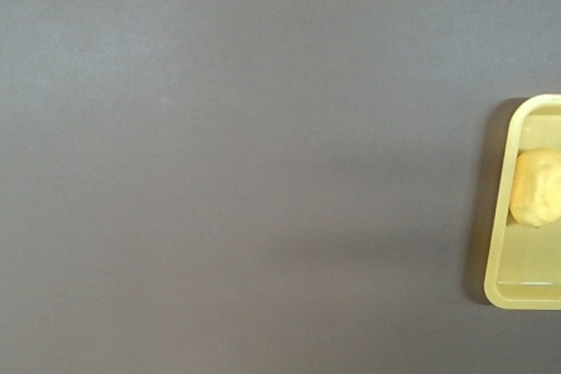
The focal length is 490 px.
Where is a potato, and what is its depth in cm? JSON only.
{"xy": [543, 171], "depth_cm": 53.8}
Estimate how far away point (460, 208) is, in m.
0.595
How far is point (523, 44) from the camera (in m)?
0.543
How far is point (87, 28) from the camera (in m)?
0.558
